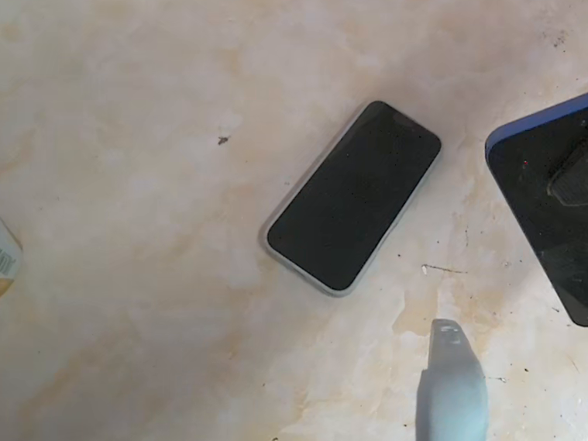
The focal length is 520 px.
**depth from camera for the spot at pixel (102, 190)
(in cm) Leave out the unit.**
41

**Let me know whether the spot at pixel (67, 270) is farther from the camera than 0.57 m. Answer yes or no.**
no

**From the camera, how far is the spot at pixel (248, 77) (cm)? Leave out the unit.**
45

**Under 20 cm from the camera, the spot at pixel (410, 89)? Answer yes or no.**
no

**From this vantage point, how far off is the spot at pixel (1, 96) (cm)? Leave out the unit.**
45

